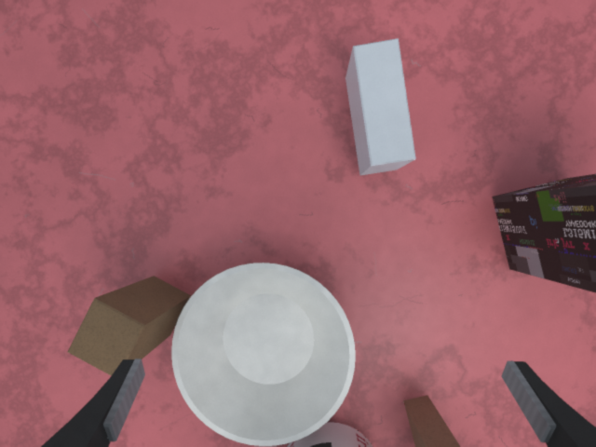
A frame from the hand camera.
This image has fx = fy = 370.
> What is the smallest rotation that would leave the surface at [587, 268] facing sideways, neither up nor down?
0 degrees
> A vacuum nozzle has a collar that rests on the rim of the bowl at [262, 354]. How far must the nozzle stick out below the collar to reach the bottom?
1.1 in
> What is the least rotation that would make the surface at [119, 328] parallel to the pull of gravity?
90 degrees
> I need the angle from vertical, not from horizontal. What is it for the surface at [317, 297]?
36 degrees
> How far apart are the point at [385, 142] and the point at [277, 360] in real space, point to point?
6.2 in
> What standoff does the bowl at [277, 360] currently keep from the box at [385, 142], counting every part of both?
2.8 in
